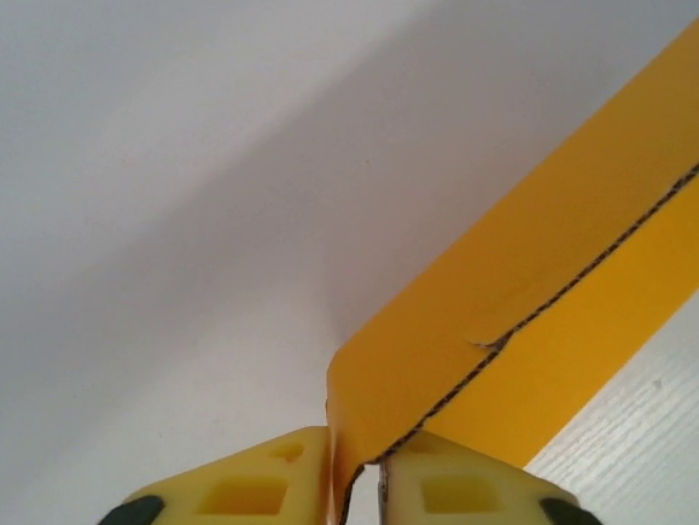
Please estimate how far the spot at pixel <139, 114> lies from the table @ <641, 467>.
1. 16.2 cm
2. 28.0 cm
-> 2
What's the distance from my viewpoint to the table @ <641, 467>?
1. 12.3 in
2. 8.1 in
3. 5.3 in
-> 2
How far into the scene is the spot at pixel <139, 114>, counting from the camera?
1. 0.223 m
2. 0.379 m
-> 1
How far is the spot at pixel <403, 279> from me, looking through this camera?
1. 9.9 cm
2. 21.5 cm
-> 2
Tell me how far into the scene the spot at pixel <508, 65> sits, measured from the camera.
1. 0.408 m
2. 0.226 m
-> 2
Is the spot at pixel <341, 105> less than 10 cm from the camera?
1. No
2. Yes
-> 1
